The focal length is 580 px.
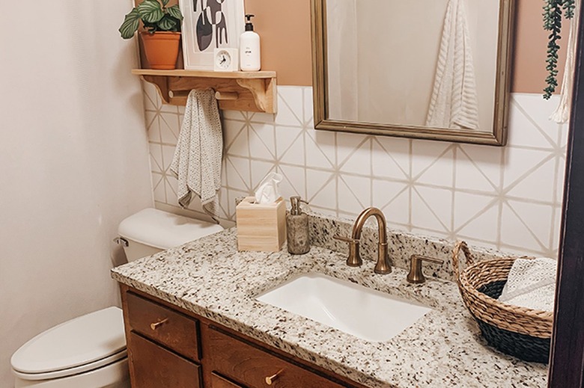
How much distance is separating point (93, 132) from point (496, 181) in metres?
1.51

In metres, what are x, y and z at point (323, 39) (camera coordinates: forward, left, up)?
(1.67, -0.09, 0.44)

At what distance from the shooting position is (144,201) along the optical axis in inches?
96.2

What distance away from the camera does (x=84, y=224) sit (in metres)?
2.27

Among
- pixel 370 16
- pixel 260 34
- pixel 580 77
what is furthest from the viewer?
pixel 260 34

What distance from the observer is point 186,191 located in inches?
81.0

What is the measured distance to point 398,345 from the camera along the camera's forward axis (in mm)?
1213

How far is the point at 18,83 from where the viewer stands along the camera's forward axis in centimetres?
201

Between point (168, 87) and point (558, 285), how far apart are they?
1.88 m

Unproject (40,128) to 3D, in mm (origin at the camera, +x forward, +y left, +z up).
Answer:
(2082, 903, 236)

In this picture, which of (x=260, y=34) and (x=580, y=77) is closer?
(x=580, y=77)

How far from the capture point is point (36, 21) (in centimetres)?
202

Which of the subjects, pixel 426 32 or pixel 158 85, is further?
pixel 158 85

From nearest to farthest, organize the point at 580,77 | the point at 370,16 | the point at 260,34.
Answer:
the point at 580,77 < the point at 370,16 < the point at 260,34

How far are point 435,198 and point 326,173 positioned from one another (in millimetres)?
376

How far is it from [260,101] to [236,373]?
851 millimetres

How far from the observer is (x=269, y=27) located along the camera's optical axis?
183 centimetres

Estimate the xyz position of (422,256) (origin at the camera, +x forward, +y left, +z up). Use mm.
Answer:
(1517, -341, -164)

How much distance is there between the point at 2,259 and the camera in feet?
6.74

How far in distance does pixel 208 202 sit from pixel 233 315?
2.41 ft

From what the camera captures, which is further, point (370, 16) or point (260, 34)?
point (260, 34)

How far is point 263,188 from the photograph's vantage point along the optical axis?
1.80 meters

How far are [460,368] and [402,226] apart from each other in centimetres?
58
